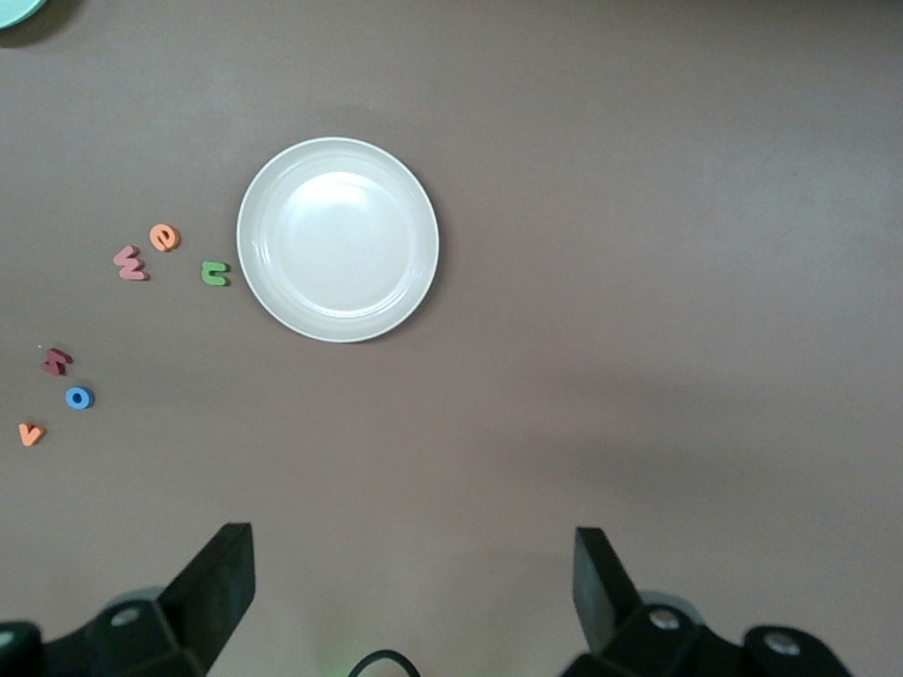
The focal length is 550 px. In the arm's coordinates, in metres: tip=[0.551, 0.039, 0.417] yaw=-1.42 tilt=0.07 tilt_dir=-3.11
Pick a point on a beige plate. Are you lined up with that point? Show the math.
Beige plate: pixel (337, 239)
Where the gripper would land: (443, 324)
Error right in the image ≈ -0.106 m
Error up in the image ≈ 0.090 m
Image right, in the arm's axes = (cos(yaw), sin(yaw)) = (cos(-1.42), sin(-1.42)) = (0.150, -0.989)
Image up, in the arm's axes = (-sin(yaw), cos(yaw)) = (0.989, 0.150)
Move = error right × image right + error up × image up = -0.106 × (0.150, -0.989) + 0.090 × (0.989, 0.150) = (0.073, 0.118) m
New position = tip + move = (0.551, 0.039) + (0.073, 0.118) = (0.624, 0.157) m
Length of the move = √(0.073² + 0.118²) = 0.139 m
Lined up (within 0.02 m)? 0.139 ≥ 0.02, so no
